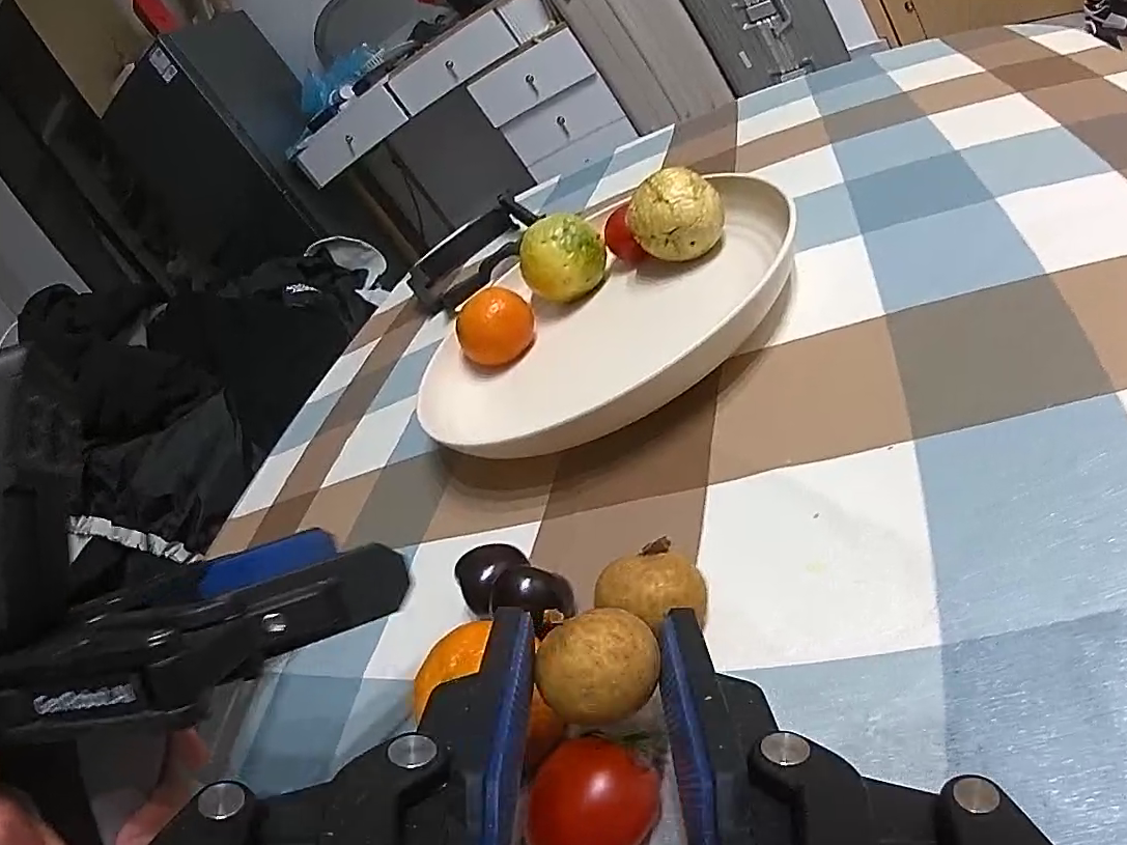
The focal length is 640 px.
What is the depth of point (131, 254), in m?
2.253
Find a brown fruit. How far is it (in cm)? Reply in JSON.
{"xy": [600, 666], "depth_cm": 10.7}
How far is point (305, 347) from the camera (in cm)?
85.1
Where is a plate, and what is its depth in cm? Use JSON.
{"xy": [668, 382], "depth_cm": 20.9}
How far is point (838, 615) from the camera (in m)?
0.141
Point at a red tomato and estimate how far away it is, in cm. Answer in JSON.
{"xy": [590, 806], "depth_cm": 11.8}
